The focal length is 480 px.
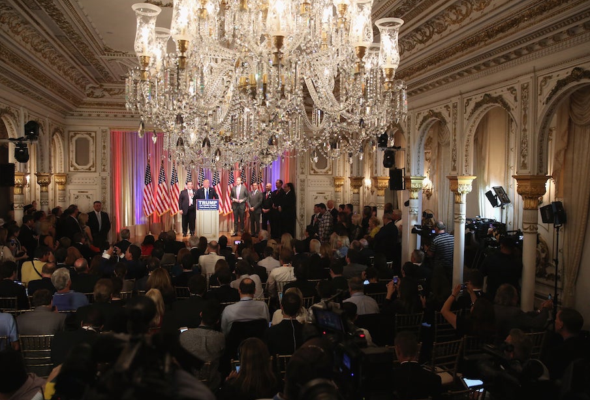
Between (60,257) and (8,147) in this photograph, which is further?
(8,147)

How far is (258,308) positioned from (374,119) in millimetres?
3531

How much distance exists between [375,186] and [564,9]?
8.04 metres

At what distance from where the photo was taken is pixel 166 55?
6.06 m

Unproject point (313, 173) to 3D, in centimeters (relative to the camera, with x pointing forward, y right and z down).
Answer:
(1621, 62, -87)

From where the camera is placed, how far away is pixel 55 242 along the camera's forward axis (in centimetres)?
1036

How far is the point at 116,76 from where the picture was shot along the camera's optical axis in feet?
41.8

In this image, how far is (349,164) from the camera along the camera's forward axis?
627 inches

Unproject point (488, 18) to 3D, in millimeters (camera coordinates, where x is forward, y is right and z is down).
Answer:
(6754, 2671, -2507)

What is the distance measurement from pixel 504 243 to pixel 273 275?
3.38m

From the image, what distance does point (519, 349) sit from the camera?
343 cm

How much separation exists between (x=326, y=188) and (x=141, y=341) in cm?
1523

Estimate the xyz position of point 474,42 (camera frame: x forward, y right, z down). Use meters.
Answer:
(7.58, 2.78, -2.45)

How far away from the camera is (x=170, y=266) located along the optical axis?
761 centimetres

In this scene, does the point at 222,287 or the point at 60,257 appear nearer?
the point at 222,287

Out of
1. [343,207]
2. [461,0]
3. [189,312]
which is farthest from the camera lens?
[343,207]

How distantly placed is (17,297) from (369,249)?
579cm

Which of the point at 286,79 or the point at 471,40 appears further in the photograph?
the point at 471,40

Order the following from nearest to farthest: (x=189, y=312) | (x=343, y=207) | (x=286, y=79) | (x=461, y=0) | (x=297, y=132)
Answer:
(x=189, y=312) → (x=286, y=79) → (x=461, y=0) → (x=297, y=132) → (x=343, y=207)

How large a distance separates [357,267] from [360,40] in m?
3.23

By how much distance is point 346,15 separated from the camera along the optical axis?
17.8 ft

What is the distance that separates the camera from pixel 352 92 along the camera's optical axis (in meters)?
6.55

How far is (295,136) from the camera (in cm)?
886
